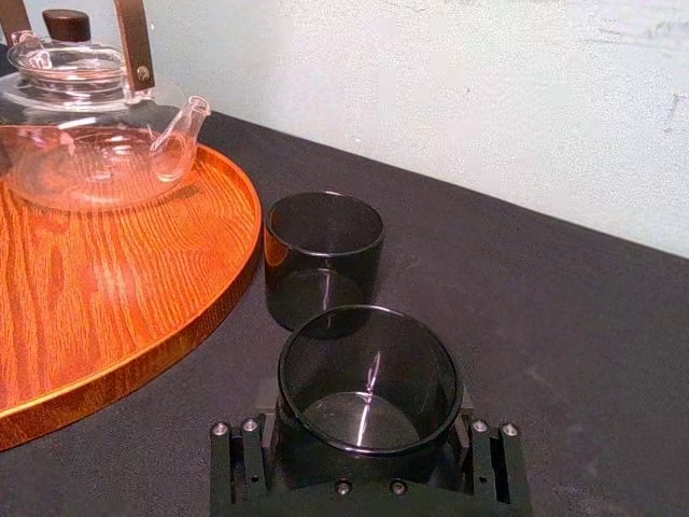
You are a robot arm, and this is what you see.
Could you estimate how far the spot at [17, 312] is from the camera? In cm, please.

22.4 centimetres

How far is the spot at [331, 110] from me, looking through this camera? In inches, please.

17.8 inches

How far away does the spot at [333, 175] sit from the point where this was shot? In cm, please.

40.4 centimetres

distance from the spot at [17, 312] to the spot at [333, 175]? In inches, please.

10.5 inches

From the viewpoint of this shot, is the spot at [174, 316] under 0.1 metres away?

nope

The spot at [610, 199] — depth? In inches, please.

14.4 inches

